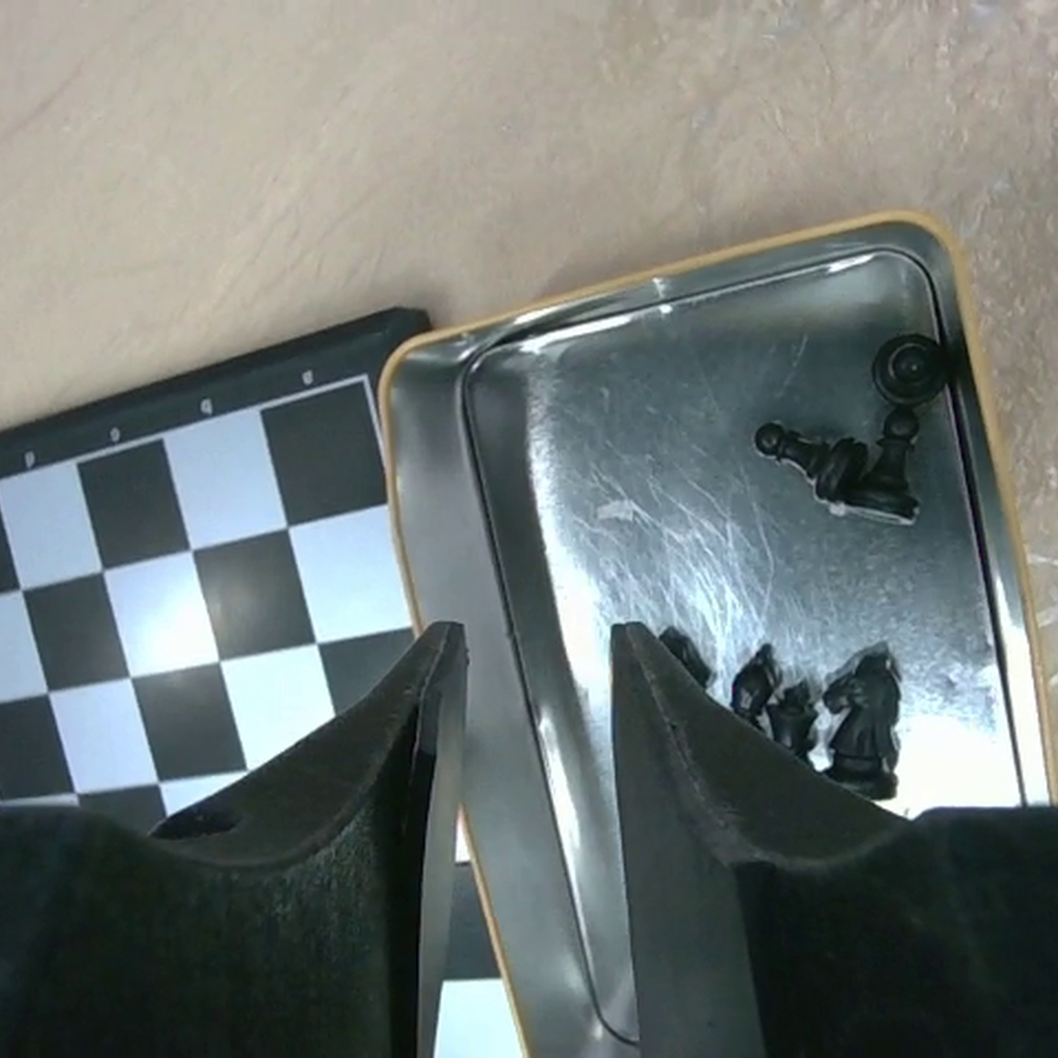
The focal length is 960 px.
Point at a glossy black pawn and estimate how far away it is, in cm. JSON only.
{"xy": [829, 461], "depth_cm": 21.4}
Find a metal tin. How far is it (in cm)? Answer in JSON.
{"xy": [596, 512], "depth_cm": 23.8}
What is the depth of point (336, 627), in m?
0.250
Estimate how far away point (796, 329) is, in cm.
21.7
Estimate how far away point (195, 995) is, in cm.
4.5
